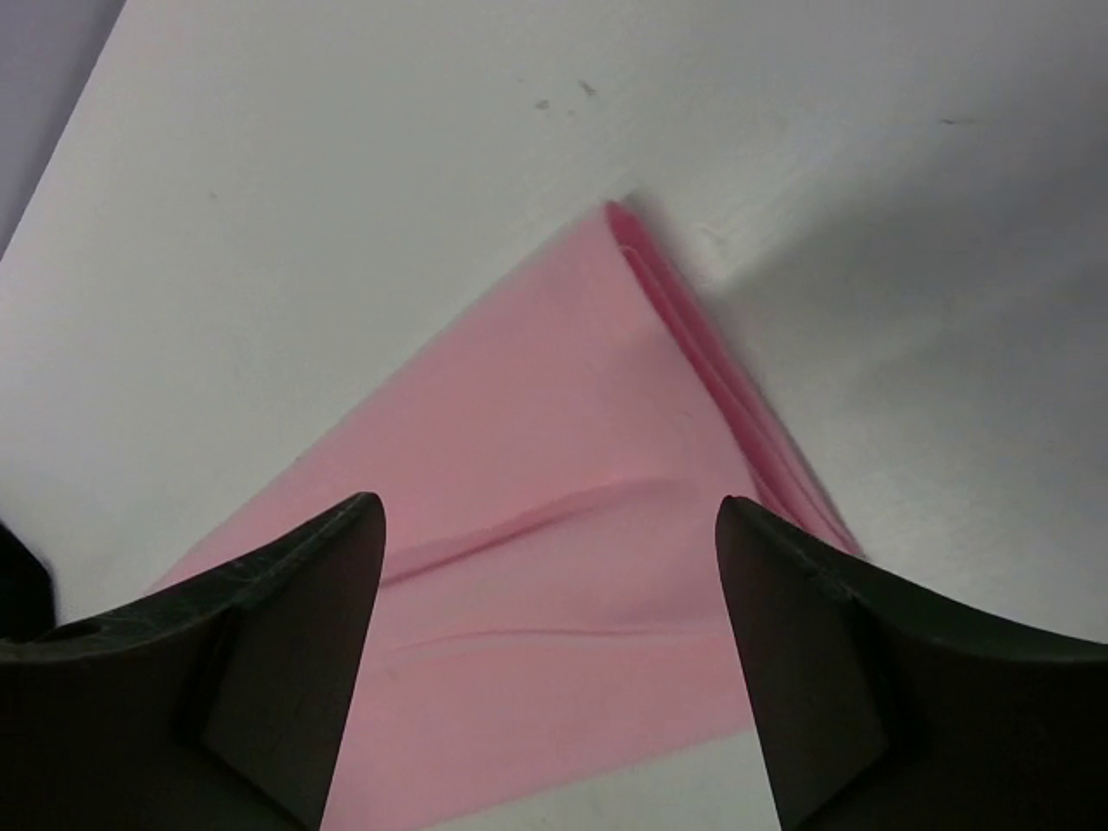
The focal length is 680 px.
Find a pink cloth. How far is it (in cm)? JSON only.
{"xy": [551, 457], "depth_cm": 26.0}
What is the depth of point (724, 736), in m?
0.257
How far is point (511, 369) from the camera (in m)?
0.257
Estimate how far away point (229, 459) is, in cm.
36.8
